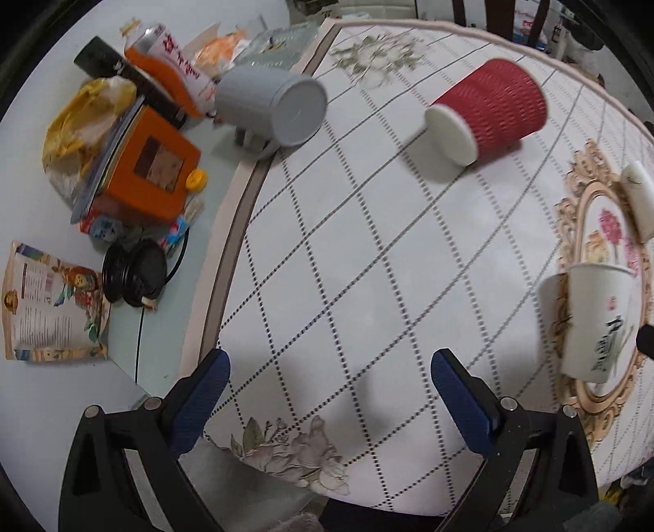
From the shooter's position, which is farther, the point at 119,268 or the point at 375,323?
the point at 119,268

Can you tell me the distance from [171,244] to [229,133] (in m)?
0.172

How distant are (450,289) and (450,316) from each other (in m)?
0.022

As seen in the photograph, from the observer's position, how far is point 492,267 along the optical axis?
0.583 feet

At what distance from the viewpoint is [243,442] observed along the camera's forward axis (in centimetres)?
20.2

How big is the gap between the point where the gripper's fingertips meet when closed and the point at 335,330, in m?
0.073

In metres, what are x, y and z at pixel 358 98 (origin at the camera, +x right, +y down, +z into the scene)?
(0.036, -0.211, 0.241)

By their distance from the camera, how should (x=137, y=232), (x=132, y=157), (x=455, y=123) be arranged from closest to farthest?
(x=455, y=123), (x=132, y=157), (x=137, y=232)

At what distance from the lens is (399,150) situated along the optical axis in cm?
21.6

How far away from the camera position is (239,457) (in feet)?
0.655

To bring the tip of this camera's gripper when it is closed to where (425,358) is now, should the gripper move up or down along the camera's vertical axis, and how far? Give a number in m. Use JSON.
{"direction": "down", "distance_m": 0.029}

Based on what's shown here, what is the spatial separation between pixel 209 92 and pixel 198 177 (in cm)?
16.4

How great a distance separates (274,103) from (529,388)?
33.4 centimetres

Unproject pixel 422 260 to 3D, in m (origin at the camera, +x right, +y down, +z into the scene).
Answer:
(0.077, -0.014, 0.194)

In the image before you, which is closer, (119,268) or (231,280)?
(231,280)

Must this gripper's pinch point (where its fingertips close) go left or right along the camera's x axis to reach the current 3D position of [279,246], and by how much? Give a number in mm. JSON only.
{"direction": "left", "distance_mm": 45}

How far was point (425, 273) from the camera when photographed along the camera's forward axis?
0.192 meters

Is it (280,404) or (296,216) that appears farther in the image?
(296,216)

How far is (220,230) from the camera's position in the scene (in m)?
0.250

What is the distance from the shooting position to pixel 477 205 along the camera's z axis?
18.9 centimetres

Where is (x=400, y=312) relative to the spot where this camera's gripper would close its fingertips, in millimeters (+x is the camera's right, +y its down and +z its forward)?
(57, -7, 61)

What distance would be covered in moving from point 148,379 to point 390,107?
45.1cm

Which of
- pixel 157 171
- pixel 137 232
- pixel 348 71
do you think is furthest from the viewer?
pixel 137 232

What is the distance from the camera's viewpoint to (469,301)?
7.04 inches

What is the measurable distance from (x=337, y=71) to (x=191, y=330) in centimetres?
37.9

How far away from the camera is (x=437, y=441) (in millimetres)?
162

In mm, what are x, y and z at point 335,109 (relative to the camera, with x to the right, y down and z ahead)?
(8, -196, 246)
